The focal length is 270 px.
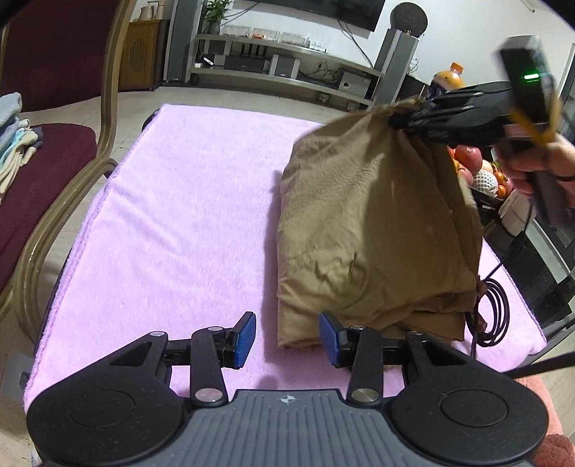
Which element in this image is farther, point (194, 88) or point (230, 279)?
point (194, 88)

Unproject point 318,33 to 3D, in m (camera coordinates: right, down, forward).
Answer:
(0.256, -1.955, 1.767)

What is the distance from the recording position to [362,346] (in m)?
0.087

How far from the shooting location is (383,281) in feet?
0.605

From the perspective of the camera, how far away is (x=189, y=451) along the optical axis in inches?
1.59

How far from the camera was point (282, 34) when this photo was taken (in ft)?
5.595

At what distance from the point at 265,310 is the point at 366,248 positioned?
0.341 feet

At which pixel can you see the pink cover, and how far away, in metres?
[172,215], 0.285 metres

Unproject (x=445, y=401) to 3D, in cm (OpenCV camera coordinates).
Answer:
(3.9, 3.7, 5.1)

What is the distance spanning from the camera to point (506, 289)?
1.179ft

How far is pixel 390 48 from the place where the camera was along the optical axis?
5.769 ft

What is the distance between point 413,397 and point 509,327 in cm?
39.4

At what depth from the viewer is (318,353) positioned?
0.709 feet

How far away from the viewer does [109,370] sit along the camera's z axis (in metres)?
0.060

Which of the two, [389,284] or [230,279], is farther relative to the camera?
[230,279]

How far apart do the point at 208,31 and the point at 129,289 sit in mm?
2391

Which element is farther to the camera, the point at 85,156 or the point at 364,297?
the point at 85,156

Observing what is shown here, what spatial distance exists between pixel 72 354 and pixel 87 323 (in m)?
0.032
